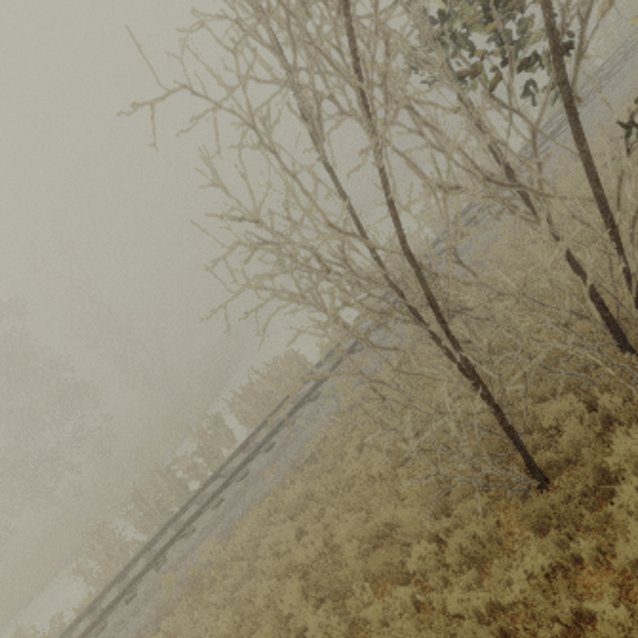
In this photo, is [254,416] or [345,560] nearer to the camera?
[345,560]

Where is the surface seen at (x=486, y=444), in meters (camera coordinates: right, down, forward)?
(2.41, 1.86, 8.59)

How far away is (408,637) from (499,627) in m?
1.02

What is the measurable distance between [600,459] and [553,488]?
45.3 inches

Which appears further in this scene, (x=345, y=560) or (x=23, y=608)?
(x=23, y=608)

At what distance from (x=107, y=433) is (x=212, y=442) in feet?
54.7

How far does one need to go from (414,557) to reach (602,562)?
254cm

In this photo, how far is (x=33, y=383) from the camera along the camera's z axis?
34.5 meters

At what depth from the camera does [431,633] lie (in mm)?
6254

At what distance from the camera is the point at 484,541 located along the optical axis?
7.07m

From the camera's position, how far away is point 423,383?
13.4 metres

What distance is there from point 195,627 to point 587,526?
27.6ft

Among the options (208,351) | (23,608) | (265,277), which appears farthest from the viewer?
(208,351)

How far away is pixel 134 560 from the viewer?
1555 centimetres

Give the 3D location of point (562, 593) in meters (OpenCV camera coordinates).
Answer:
(2.44, 2.76, 5.72)

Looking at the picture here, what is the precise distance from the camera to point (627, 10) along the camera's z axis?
3289 centimetres

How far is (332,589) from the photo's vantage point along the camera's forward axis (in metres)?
8.80

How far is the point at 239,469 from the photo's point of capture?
15.7m

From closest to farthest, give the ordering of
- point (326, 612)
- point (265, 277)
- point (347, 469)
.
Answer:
1. point (265, 277)
2. point (326, 612)
3. point (347, 469)

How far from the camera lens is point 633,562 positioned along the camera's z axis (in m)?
5.54

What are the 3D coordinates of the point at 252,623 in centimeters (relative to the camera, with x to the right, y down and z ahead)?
(-114, 520, 964)

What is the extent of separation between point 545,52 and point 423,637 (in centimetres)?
643

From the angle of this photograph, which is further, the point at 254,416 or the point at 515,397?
the point at 254,416
